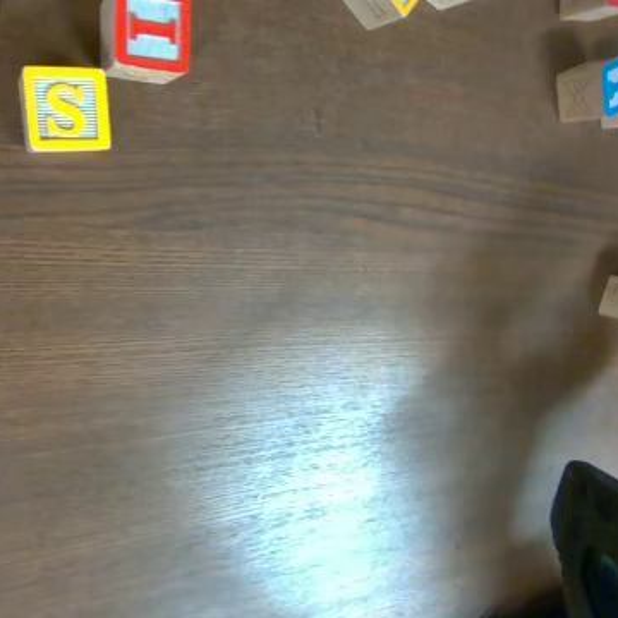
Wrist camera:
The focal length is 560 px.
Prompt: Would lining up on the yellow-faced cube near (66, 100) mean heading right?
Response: Nope.

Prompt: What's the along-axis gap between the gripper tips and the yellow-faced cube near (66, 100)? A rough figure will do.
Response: Approximately 15 cm.

